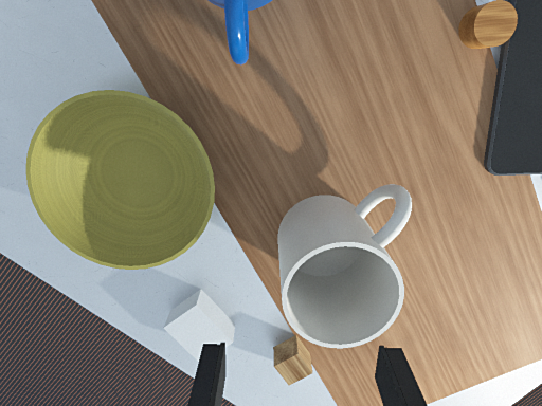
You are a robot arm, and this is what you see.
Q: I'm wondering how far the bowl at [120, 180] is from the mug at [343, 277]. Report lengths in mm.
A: 200 millimetres.
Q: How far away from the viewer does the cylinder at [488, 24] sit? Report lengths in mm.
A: 254 millimetres.
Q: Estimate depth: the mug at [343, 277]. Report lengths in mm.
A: 323 millimetres.
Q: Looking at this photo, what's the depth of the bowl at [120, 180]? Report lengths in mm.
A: 305 millimetres.
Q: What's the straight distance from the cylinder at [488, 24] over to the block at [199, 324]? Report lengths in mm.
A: 310 millimetres.
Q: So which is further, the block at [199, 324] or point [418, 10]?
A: The block at [199, 324].
